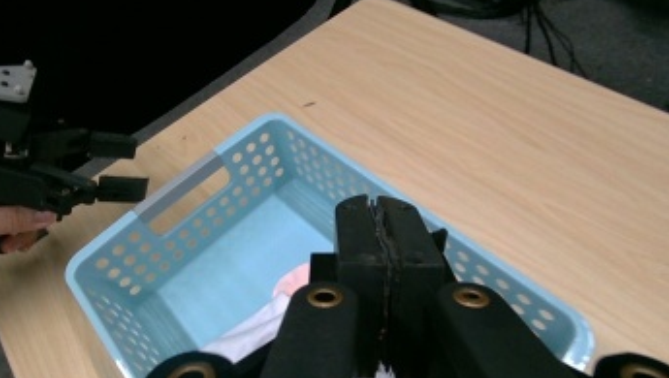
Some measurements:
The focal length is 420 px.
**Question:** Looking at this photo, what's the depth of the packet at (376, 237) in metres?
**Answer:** packet not visible

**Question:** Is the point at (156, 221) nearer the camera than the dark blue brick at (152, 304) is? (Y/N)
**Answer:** not found

